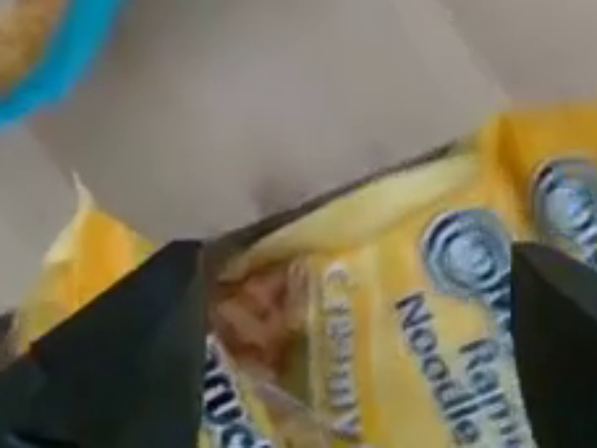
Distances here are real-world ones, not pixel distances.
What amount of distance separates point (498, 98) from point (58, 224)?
0.16m

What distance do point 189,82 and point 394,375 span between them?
13.1 centimetres

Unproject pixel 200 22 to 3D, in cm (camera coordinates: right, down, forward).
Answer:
(-3.5, -7.1, 29.5)

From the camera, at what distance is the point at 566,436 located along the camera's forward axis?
0.300 feet

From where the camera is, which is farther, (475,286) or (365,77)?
(365,77)

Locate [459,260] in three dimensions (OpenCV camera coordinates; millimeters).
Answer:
(40, 9, 215)

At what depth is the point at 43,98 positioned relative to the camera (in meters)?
0.19

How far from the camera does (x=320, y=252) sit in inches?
8.64

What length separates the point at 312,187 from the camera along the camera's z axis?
29.6cm

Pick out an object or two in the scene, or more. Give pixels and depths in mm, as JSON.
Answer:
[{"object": "yellow Maruchan packet", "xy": [438, 383], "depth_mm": 217}]

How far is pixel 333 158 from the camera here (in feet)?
0.97

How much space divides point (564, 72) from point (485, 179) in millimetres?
111

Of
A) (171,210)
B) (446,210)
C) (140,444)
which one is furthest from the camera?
(171,210)

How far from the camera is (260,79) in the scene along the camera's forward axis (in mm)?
296

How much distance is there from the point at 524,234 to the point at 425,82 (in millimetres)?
104

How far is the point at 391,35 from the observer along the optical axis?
29.9 cm

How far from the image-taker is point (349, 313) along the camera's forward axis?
8.61 inches

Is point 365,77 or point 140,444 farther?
point 365,77
